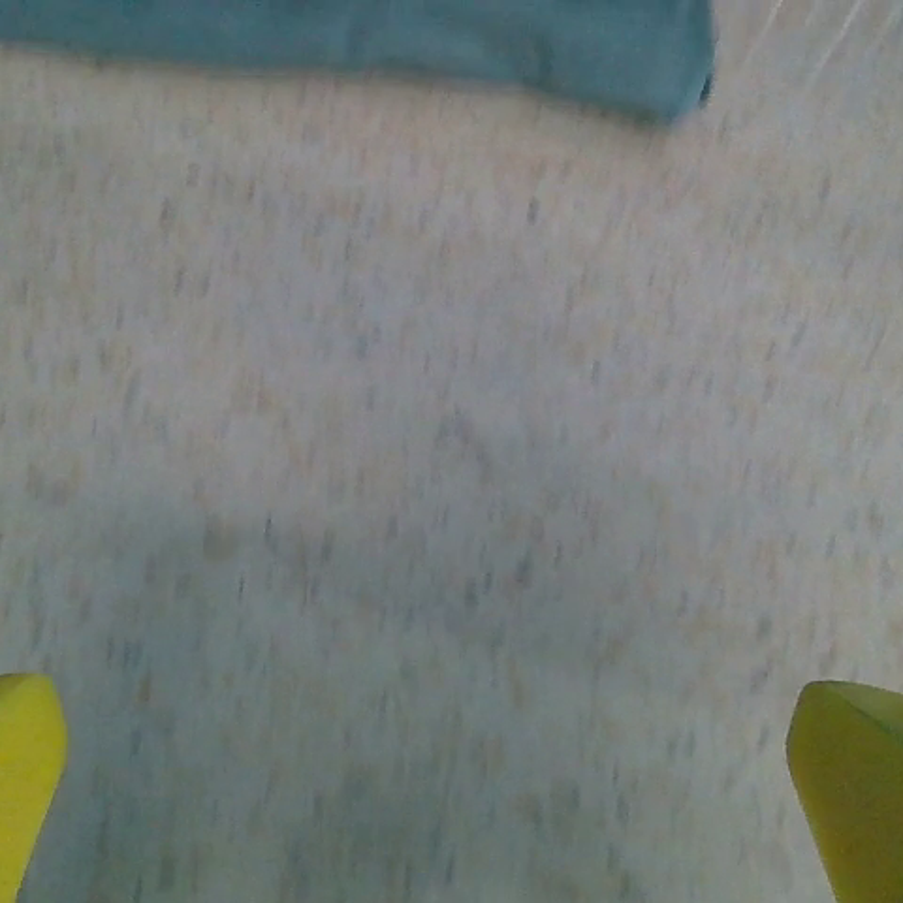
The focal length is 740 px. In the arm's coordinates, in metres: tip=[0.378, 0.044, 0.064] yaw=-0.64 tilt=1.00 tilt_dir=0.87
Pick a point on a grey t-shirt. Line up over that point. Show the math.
Grey t-shirt: pixel (377, 38)
Spot straight below the gripper: (399, 768)
Gap right in the picture ≈ -0.013 m
Gap up in the picture ≈ 0.218 m
Picture right, in the arm's axes = (cos(yaw), sin(yaw)) = (cos(-0.64), sin(-0.64)) = (0.802, -0.597)
Picture up, in the arm's axes = (-sin(yaw), cos(yaw)) = (0.597, 0.802)
Move = gap right × picture right + gap up × picture up = -0.013 × (0.802, -0.597) + 0.218 × (0.597, 0.802) = (0.120, 0.183) m
Goal = tip + move = (0.378, 0.044) + (0.120, 0.183) = (0.498, 0.227) m
Distance to move = √(0.120² + 0.183²) = 0.219 m
Lined up to begin with (within 0.02 m)? 0.219 ≥ 0.02, so no
